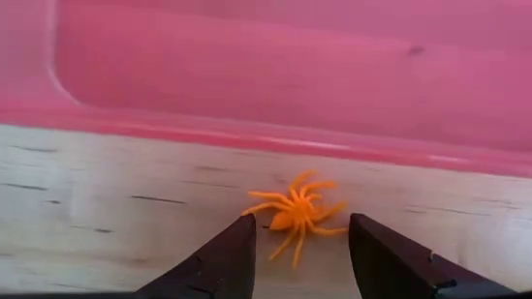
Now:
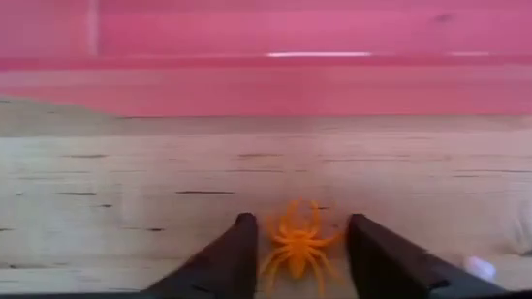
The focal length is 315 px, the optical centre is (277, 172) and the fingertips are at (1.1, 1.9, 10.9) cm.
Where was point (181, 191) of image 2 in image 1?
[134, 197]
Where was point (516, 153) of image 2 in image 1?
[464, 195]
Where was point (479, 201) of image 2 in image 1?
[424, 235]
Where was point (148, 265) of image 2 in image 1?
[95, 264]
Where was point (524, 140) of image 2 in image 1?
[473, 185]
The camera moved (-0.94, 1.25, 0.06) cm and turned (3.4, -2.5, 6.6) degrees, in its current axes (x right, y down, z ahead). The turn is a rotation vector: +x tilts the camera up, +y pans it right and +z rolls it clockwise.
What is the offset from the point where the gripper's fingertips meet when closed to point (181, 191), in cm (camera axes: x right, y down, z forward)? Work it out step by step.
In image 1: (134, 197)
Lens distortion: small
With the camera's turn undone = (134, 197) rotated by (-3.4, 2.5, -6.6) degrees = (154, 231)
Parallax in y = 231 - 191 = 40 px
Pixels from centre = 231 - 172 = 59 px
Depth = (focal length * move down - pixels from centre * move ahead) / parallax = (315 * 1.25 - 59 * 0.06) / 40 = (393.75 - 3.54) / 40 = 390.21 / 40 = 9.8 cm
Right of the camera = (x - centre x) * depth / focal length = (181 - 277) * 9.8 / 315 = -3.0 cm
Down from the camera = (y - centre y) * depth / focal length = (191 - 172) * 9.8 / 315 = 0.6 cm
Offset = (right, down, depth) - fingertips = (-3.0, 0.6, 9.8) - (1.1, 1.9, 10.9) = (-4.1, -1.3, -1.1) cm
Between the fingers? maybe
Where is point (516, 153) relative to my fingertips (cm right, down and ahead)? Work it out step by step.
In image 1: (464, 195)
Lens distortion: small
With the camera's turn undone = (464, 195) rotated by (-3.4, 2.5, -6.6) degrees = (486, 192)
Parallax in y = 192 - 153 = 39 px
Pixels from centre = 192 - 172 = 20 px
Depth = (focal length * move down - pixels from centre * move ahead) / parallax = (315 * 1.25 - 20 * 0.06) / 39 = (393.75 - 1.2) / 39 = 392.55 / 39 = 10.1 cm
Right of the camera = (x - centre x) * depth / focal length = (516 - 277) * 10.1 / 315 = 7.7 cm
Down from the camera = (y - centre y) * depth / focal length = (153 - 172) * 10.1 / 315 = -0.6 cm
Offset = (right, down, depth) - fingertips = (7.7, -0.6, 10.1) - (1.1, 1.9, 10.9) = (6.6, -2.5, -0.8) cm
Between the fingers? no
